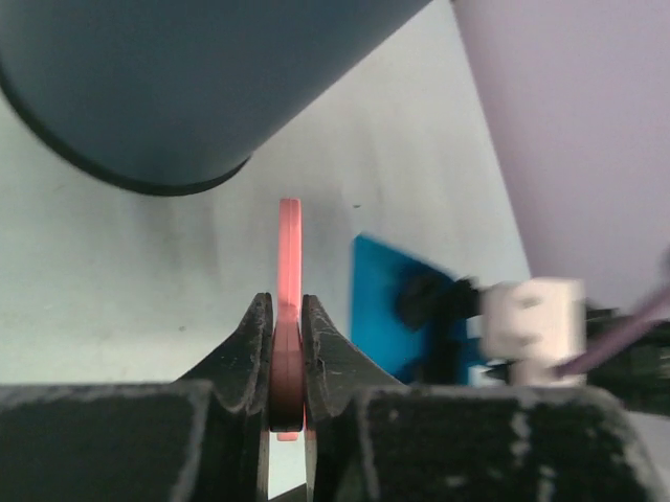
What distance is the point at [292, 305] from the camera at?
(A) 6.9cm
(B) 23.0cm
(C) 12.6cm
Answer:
C
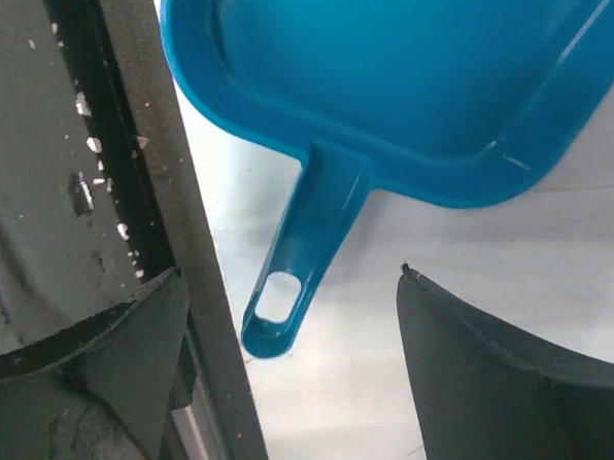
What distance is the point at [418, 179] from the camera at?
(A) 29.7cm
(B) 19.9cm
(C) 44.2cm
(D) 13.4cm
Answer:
D
